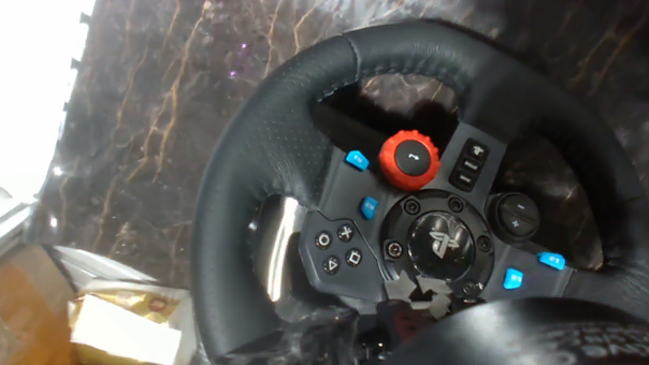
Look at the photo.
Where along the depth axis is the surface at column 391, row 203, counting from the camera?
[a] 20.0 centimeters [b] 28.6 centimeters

b

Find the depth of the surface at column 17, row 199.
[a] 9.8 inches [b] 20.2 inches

b

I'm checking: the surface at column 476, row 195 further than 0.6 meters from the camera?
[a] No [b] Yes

a

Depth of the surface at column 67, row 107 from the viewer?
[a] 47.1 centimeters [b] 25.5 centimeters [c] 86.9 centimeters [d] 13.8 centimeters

a

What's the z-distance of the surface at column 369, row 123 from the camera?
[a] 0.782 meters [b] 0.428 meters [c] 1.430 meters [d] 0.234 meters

b

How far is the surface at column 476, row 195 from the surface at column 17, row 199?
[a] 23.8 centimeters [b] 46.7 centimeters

b

